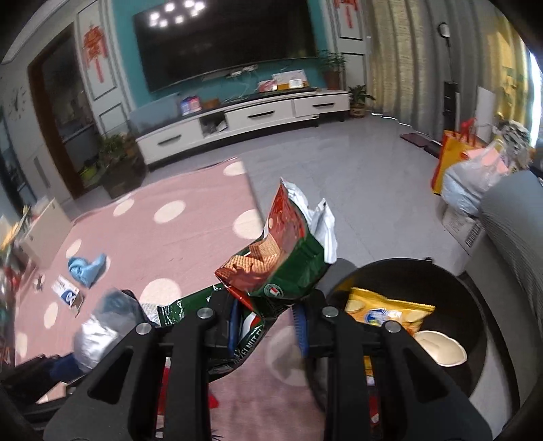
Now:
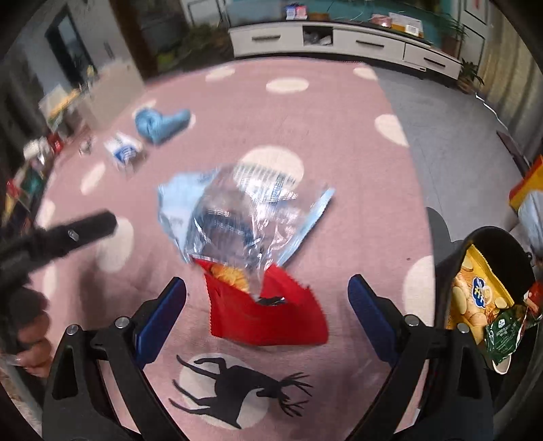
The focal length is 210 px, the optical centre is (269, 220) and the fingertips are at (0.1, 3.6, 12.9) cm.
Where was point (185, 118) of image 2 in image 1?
[102, 262]
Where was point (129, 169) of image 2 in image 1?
[74, 308]
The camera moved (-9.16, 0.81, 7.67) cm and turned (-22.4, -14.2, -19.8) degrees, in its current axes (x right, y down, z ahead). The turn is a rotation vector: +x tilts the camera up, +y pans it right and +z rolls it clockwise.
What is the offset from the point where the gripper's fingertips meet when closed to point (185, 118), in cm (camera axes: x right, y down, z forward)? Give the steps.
Match in image 1: (102, 262)
Lens distortion: too large to triangulate
Estimated depth ≈ 27.1 cm
Right of the camera ≈ -12.7 cm
Down from the camera ≈ -15.4 cm
Offset = (right, down, depth) - fingertips = (-12.7, -15.4, 27.1) - (0.1, 3.6, 12.9) = (-12.8, -19.0, 14.2) cm
Between the fingers? no
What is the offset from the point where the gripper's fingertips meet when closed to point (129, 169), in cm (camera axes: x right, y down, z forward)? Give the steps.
Match in image 1: (74, 308)
Lens distortion: too large to triangulate
Estimated depth ≈ 23.7 cm
Right of the camera ≈ -19.4 cm
Down from the camera ≈ -7.2 cm
Offset = (right, down, depth) - fingertips = (-19.4, -7.2, 23.7) - (0.1, 3.6, 12.9) = (-19.5, -10.8, 10.8) cm
Between the fingers? no
